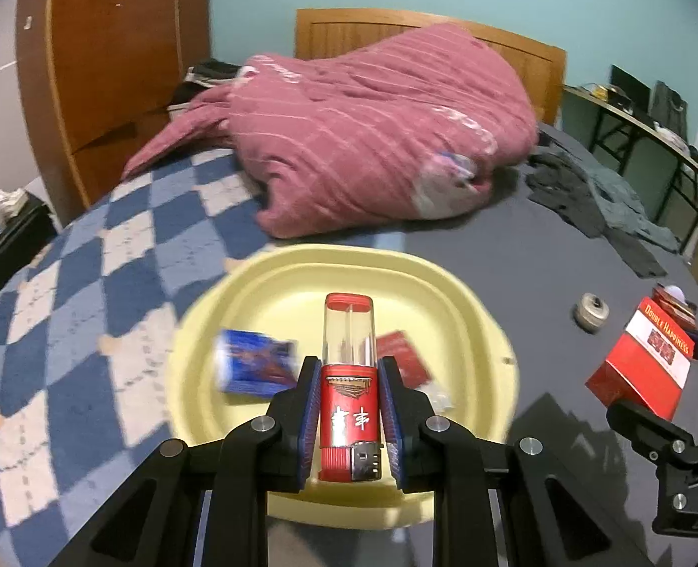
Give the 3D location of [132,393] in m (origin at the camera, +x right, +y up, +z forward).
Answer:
(-0.204, -0.102, 0.224)

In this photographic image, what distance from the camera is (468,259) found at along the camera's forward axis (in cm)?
39.0

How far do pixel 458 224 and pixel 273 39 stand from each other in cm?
166.5

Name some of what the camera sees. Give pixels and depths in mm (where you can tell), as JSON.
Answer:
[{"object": "blue pack", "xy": [253, 361], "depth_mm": 219}, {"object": "yellow tray", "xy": [470, 296], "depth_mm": 287}, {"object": "pink quilt", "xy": [370, 131], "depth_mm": 339}, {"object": "red pack", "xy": [403, 353]}, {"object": "wardrobe", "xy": [111, 56]}]

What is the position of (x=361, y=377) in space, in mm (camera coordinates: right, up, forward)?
(5, -35, 112)

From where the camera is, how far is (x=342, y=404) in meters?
0.106

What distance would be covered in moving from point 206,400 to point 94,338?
0.188 metres

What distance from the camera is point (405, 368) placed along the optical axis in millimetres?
242

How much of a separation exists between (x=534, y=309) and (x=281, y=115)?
0.418m

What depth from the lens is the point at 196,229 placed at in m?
0.414

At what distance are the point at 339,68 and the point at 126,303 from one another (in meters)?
0.598

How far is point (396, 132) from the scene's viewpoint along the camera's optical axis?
0.343 metres

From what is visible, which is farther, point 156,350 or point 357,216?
point 357,216

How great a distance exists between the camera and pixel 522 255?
40.2cm

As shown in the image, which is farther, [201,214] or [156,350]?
[201,214]

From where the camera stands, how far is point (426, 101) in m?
0.425

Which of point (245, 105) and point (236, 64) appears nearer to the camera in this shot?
point (245, 105)

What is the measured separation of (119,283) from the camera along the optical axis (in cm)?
32.3
